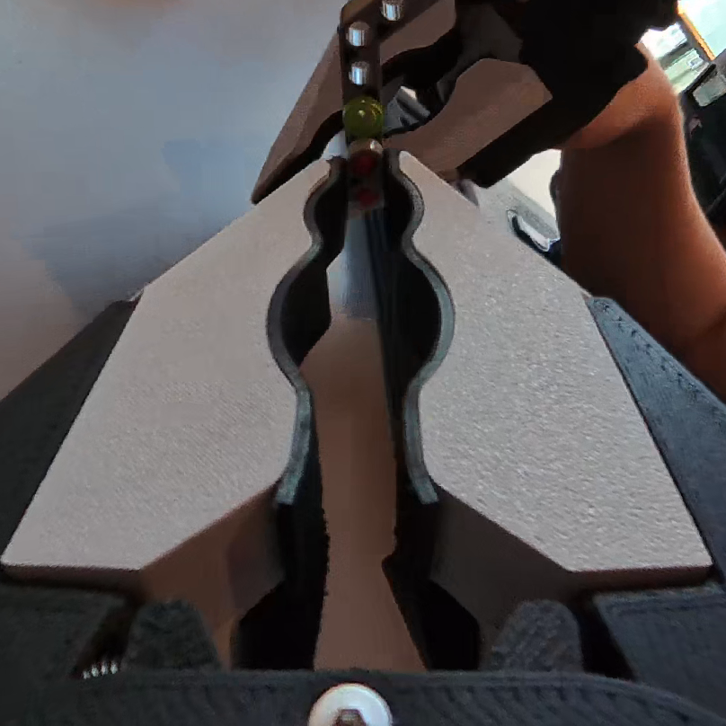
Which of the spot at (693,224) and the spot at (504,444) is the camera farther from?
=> spot at (693,224)
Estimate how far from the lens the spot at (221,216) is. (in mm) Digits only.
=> 275
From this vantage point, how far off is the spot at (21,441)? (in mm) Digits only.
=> 80
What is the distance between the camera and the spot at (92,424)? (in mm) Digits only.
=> 81
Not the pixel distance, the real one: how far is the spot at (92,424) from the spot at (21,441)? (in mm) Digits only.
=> 7
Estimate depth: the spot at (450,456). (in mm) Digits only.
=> 77
